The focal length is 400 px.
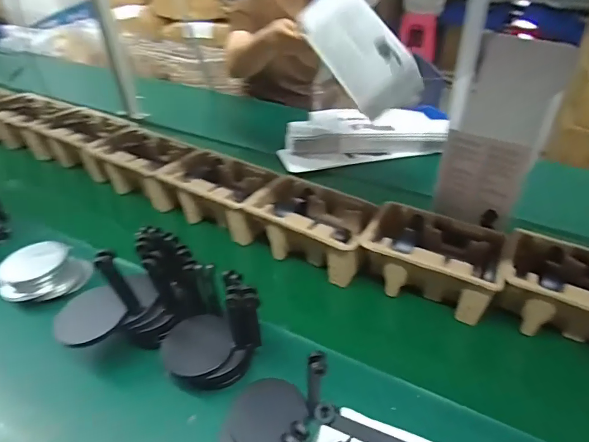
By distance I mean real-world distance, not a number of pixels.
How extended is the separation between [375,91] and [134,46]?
1973 mm

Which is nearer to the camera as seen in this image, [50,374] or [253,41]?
[50,374]

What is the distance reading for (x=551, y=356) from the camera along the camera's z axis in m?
0.63

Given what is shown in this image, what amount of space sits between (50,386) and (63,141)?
644mm

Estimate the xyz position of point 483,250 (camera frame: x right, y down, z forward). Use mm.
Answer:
(311, 48, 634)

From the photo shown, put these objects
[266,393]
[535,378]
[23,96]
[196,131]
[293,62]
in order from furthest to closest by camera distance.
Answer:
[196,131] → [293,62] → [23,96] → [535,378] → [266,393]

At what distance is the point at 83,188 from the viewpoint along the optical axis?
1.09 m

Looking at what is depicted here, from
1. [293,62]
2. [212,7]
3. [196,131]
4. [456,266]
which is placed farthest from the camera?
[212,7]

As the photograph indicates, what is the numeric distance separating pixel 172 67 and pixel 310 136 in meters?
1.54

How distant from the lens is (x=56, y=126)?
1.08 metres

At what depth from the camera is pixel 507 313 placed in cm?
65.2

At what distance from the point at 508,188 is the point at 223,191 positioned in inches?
21.28

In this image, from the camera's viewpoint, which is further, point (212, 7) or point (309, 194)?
point (212, 7)

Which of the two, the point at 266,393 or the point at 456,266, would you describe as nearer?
the point at 266,393

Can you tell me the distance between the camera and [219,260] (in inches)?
35.96

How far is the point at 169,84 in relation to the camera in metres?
1.87

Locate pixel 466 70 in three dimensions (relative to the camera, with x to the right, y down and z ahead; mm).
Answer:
(471, -411, 1075)

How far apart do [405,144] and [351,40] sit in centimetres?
31.7

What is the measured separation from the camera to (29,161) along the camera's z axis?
1195 mm

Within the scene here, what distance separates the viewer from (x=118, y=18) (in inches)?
90.39

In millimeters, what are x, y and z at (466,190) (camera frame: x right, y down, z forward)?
(335, -59, 758)

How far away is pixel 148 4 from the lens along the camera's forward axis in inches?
89.31

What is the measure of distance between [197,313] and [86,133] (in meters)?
0.67
